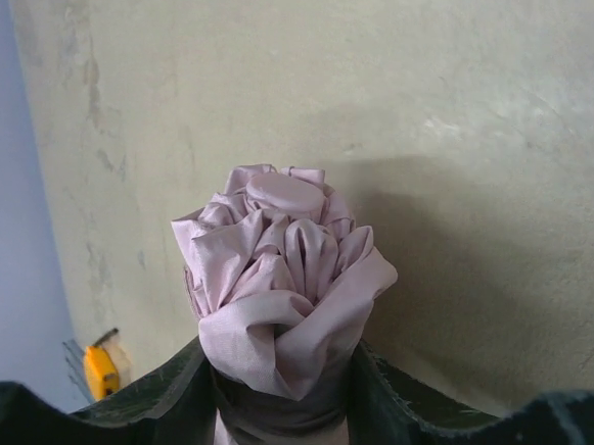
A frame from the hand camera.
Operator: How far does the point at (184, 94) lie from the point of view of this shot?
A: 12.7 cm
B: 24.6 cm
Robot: B: 24.6 cm
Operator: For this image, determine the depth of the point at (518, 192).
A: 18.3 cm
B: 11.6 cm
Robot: B: 11.6 cm
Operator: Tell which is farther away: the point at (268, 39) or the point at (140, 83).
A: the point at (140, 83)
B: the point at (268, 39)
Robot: A: the point at (140, 83)
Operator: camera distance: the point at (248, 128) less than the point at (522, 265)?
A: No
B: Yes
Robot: A: No
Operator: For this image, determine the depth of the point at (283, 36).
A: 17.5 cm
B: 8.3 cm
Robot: A: 17.5 cm
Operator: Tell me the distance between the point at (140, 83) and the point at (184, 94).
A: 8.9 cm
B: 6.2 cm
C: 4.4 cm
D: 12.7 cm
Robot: B: 6.2 cm
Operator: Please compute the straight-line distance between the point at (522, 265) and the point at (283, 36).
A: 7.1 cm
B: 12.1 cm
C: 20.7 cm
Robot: B: 12.1 cm
